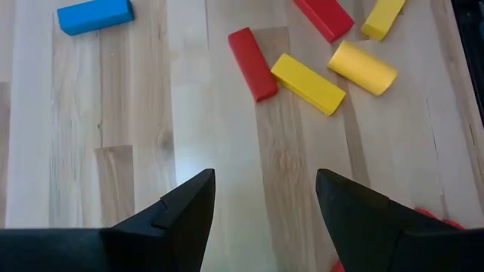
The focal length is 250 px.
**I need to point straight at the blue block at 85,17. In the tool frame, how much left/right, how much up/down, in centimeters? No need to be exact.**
18 cm to the left and 9 cm up.

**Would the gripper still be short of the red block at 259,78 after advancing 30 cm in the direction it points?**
No.

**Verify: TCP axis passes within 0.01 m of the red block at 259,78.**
No.

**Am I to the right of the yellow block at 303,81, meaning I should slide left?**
No.

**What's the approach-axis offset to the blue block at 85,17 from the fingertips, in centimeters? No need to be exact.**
~19 cm.

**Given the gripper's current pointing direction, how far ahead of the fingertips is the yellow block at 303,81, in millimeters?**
~153 mm.

